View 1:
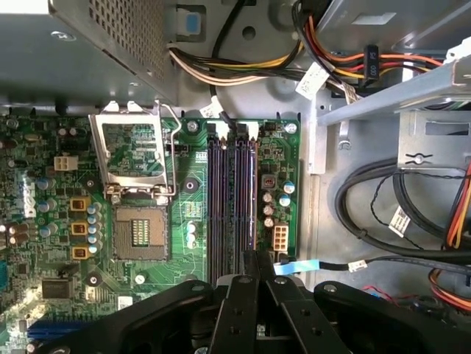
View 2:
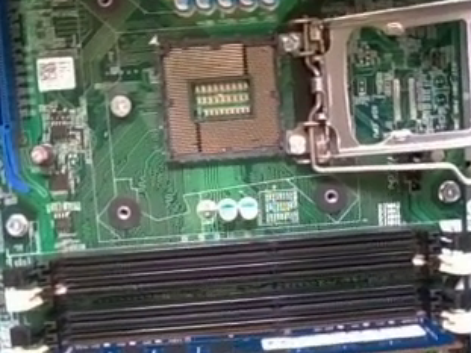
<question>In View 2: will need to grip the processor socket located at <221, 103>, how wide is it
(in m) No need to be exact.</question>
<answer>0.04 m</answer>
